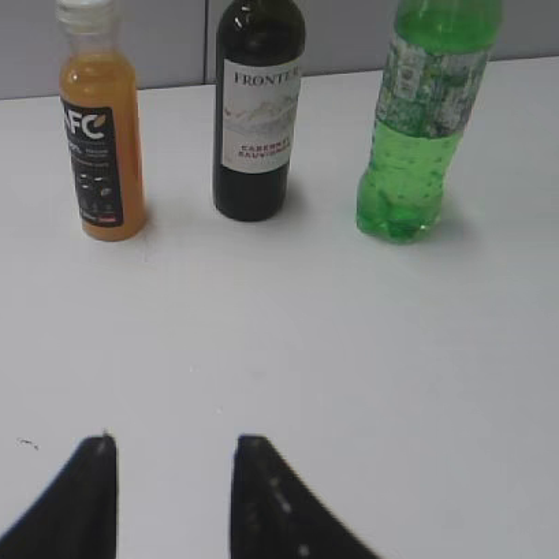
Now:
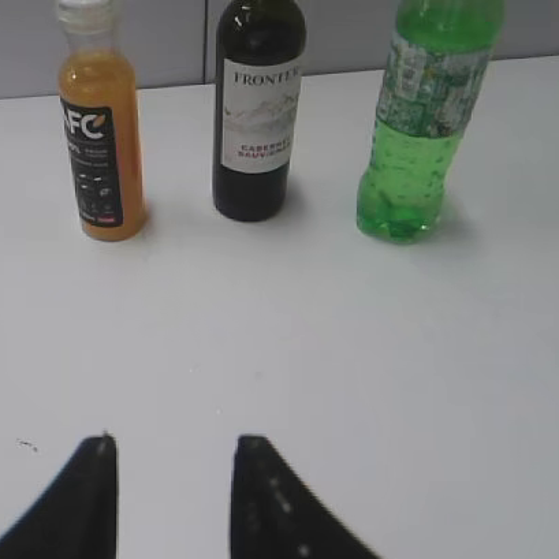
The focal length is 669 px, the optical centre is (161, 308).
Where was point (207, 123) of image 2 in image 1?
[207, 124]
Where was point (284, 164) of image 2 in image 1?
[284, 164]
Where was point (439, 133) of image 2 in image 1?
[438, 133]
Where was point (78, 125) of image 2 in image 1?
[79, 125]
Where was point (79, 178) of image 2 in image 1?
[80, 178]
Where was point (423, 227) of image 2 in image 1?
[422, 227]
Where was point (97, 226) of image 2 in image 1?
[98, 226]
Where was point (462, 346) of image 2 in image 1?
[461, 345]
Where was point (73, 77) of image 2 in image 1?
[73, 77]
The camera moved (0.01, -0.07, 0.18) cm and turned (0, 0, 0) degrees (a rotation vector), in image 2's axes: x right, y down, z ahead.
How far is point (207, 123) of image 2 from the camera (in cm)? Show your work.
Match in image 1: (207, 124)
Lens distortion: small
Without the rotation = (207, 124) rotated by (0, 0, 0) degrees = (207, 124)
Shift in y = 124 - 123 = 1 px, too small to triangulate
Estimated depth: about 64.6 cm
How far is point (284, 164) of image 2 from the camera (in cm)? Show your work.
Match in image 1: (284, 164)
Lens distortion: small
Without the rotation = (284, 164) rotated by (0, 0, 0) degrees = (284, 164)
Shift in x = 284 - 284 = 0 px, too small to triangulate
Estimated depth: about 51.0 cm
